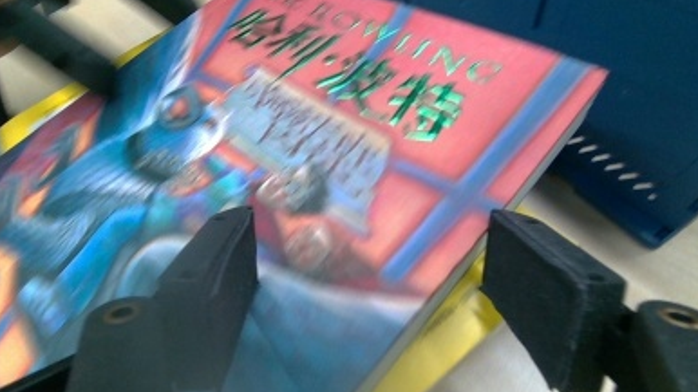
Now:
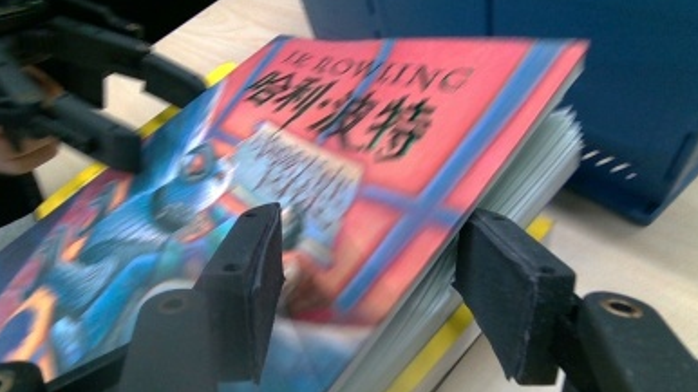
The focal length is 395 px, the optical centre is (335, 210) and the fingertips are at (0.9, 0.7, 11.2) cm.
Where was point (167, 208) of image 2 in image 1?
[148, 156]
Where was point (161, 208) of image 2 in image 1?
[141, 156]
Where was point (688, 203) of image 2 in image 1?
out of view
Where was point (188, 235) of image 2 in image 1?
[182, 188]
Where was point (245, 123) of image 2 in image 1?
[233, 66]
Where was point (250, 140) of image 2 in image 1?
[243, 85]
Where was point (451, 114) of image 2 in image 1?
[482, 106]
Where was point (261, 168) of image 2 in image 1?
[263, 119]
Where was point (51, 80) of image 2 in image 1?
out of view
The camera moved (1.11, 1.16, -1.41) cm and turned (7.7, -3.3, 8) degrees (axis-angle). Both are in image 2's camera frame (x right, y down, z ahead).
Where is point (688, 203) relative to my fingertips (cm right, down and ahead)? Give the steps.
Match in image 1: out of view, so can't triangulate
Depth by eye ≈ 16.6 cm
Right of the camera ≈ 15.0 cm
Down from the camera ≈ -0.3 cm
Offset = (right, down, depth) − fingertips = (15.0, -0.3, 16.6) − (0.9, 0.7, 11.2) = (14.1, -1.0, 5.4) cm
Between the fingers? no
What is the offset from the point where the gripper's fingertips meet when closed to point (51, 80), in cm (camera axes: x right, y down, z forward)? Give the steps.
Match in image 1: out of view, so can't triangulate
Depth by eye ≈ 22.4 cm
Right of the camera ≈ -16.3 cm
Down from the camera ≈ -7.5 cm
Offset = (right, down, depth) − fingertips = (-16.3, -7.5, 22.4) − (0.9, 0.7, 11.2) = (-17.2, -8.2, 11.2) cm
Between the fingers? no
